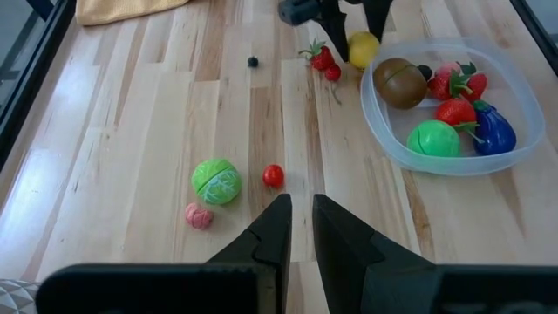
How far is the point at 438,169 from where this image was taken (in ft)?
0.924

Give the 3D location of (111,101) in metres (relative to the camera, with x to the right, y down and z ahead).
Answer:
(-0.234, -0.080, 0.385)

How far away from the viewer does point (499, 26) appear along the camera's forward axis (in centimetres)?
39.8

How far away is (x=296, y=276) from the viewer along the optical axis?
0.269m

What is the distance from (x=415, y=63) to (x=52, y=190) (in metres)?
0.481

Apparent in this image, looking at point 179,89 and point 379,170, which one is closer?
point 379,170

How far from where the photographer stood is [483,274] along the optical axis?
3.6cm

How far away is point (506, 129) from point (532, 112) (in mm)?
77

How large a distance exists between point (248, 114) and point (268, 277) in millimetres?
330

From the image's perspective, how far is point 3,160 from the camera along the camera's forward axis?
1.150 ft

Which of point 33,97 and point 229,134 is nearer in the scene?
point 229,134

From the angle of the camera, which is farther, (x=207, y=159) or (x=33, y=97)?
(x=33, y=97)

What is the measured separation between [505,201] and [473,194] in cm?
3.0

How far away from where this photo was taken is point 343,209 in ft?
0.298

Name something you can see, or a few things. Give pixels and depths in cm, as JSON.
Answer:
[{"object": "eggplant", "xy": [495, 131], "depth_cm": 29.2}, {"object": "kiwi", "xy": [400, 83], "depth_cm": 31.4}, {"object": "green ball", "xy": [433, 139], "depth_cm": 27.8}]

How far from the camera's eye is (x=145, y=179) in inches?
12.87

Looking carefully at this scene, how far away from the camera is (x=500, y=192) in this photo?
0.955 feet

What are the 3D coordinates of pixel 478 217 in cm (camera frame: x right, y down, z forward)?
(19.8, 5.8, 28.1)
